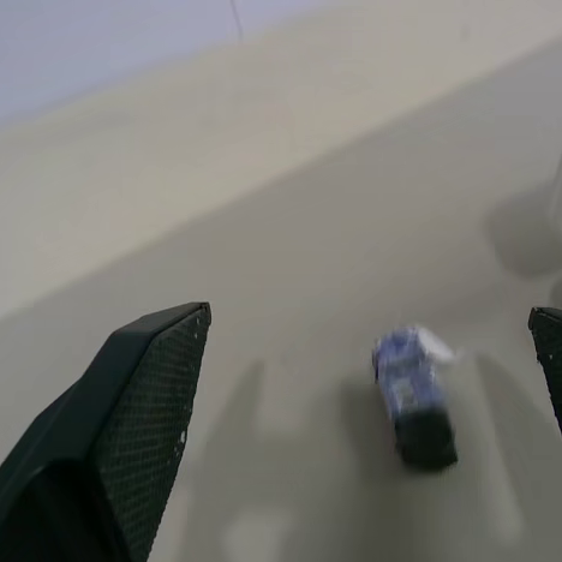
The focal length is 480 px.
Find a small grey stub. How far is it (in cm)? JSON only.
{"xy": [413, 389], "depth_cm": 12.0}
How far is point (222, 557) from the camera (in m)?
0.106
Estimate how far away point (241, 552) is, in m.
0.106
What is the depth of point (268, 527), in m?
0.111
